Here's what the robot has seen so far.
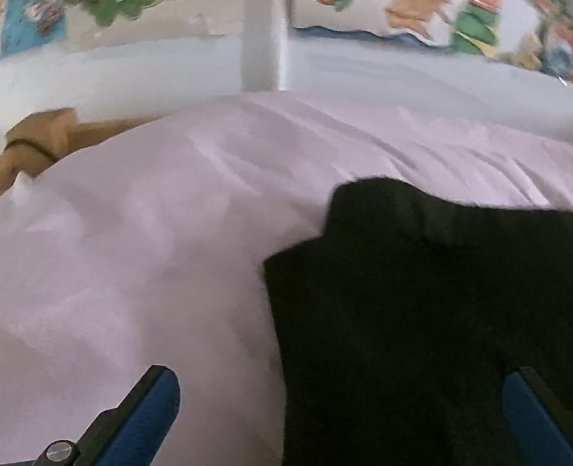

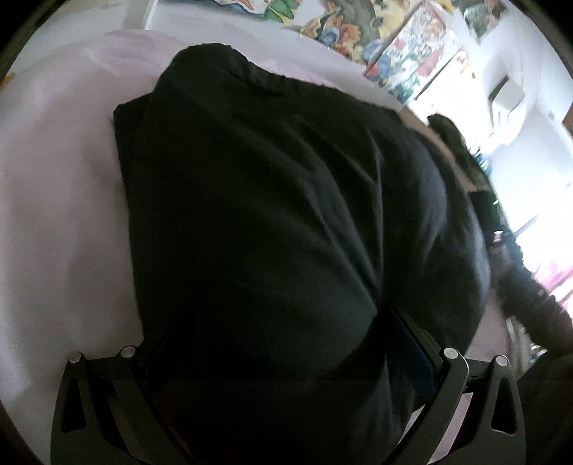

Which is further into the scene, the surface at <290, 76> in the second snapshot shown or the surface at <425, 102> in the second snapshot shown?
The surface at <425, 102> in the second snapshot shown, by depth.
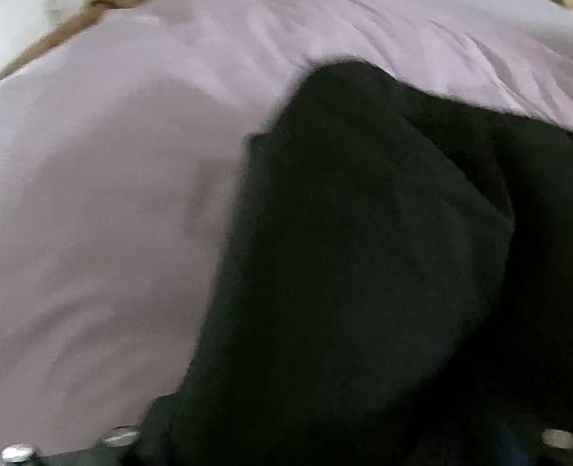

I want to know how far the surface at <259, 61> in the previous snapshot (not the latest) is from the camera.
About 266 millimeters from the camera.
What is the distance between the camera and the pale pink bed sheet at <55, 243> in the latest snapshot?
198 millimeters, roughly.
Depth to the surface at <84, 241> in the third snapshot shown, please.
Maybe 203 millimeters.
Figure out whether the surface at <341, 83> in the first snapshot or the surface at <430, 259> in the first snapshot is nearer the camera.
I'd say the surface at <430, 259> in the first snapshot.
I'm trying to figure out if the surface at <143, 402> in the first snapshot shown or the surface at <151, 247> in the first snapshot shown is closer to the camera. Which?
the surface at <143, 402> in the first snapshot shown
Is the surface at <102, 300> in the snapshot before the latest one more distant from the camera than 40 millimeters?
Yes
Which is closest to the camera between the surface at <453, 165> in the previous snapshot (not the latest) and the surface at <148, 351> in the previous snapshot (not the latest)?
It looks like the surface at <148, 351> in the previous snapshot (not the latest) is nearer.
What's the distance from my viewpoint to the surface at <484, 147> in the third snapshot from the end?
Roughly 374 millimeters from the viewpoint.
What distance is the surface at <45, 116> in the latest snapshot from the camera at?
268 millimeters from the camera.
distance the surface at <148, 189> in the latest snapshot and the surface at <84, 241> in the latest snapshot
My estimate is 53 millimeters.
